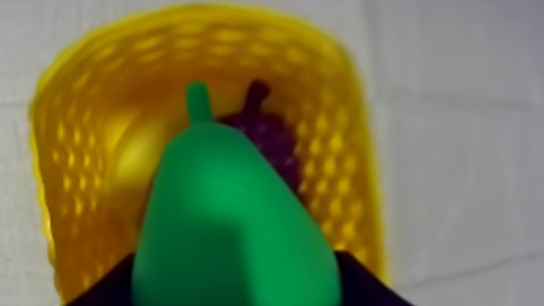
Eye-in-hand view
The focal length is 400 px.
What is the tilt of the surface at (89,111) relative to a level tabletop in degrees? 72
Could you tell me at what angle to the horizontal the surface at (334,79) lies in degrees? 78
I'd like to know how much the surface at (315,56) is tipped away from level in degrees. 77
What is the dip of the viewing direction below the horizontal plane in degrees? 75
